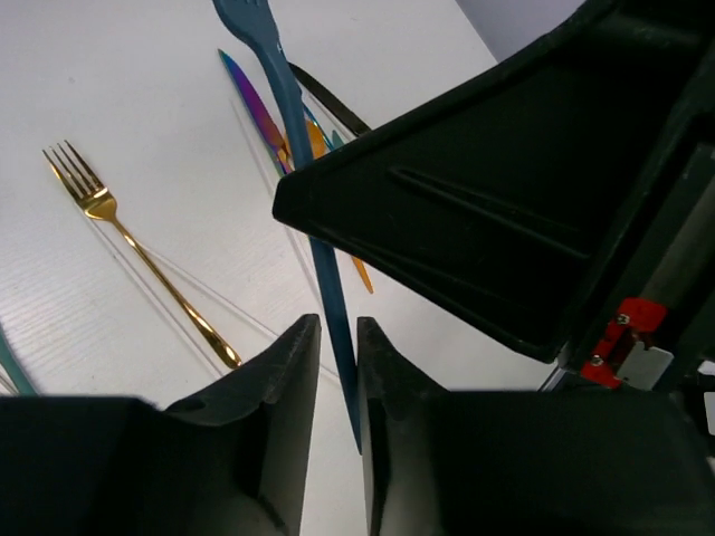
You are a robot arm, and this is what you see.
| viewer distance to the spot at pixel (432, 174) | 3.9in |
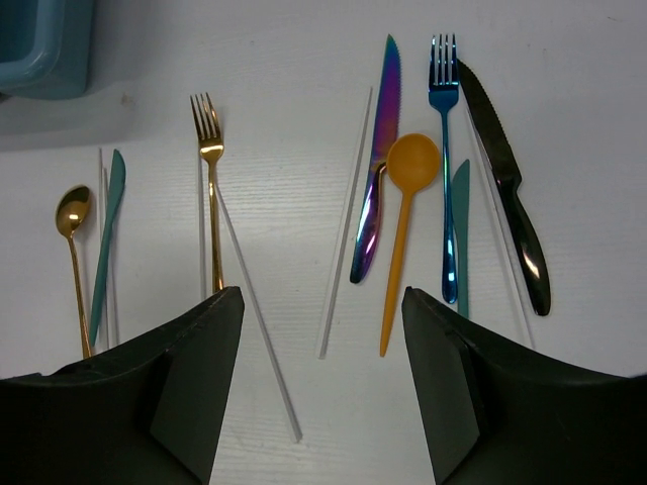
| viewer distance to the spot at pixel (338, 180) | 13.3in |
